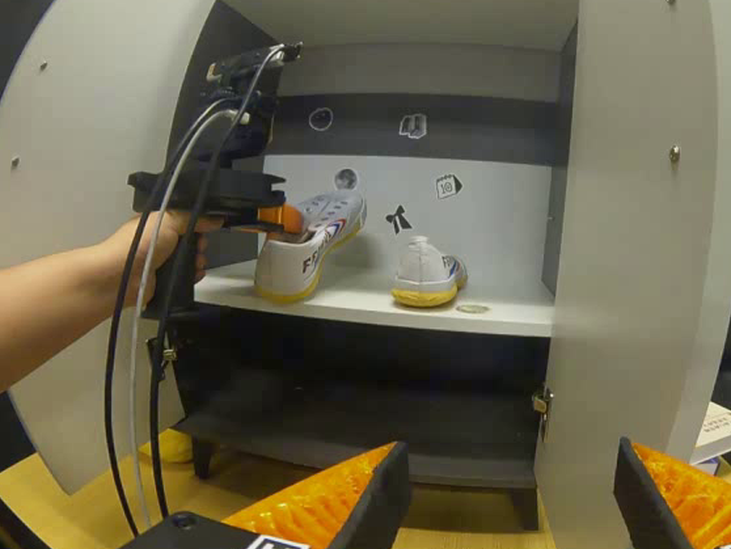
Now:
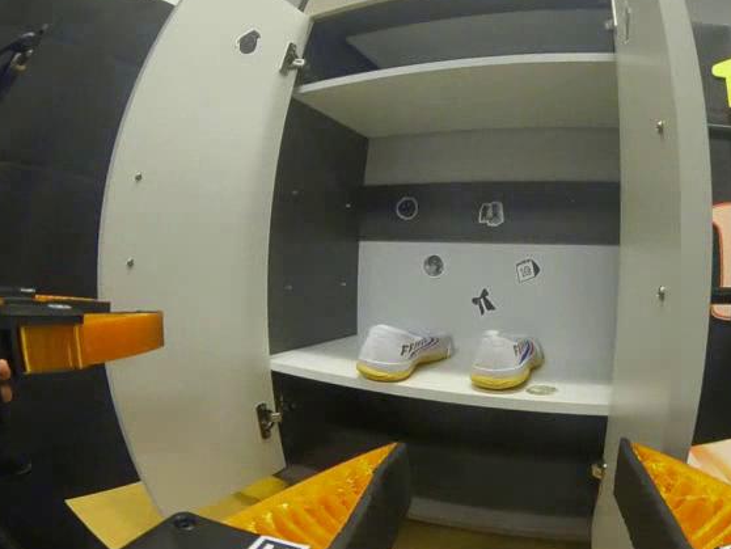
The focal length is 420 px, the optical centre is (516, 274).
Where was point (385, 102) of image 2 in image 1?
[319, 7]
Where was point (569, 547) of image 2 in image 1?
[510, 495]
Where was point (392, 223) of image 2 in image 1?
[303, 134]
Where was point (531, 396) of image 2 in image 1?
[462, 314]
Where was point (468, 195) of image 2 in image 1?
[389, 107]
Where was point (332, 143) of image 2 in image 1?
[249, 48]
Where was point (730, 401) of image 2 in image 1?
hidden
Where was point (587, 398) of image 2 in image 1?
[525, 318]
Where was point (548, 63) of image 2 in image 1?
out of view
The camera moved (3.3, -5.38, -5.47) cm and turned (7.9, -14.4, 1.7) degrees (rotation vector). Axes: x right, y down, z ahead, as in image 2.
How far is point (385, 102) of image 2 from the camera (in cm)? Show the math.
Match in image 1: (319, 7)
Lens distortion: too large to triangulate
Depth ≈ 58.8 cm
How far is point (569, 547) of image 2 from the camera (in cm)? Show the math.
Match in image 1: (510, 495)
Lens distortion: too large to triangulate
Depth ≈ 51.3 cm
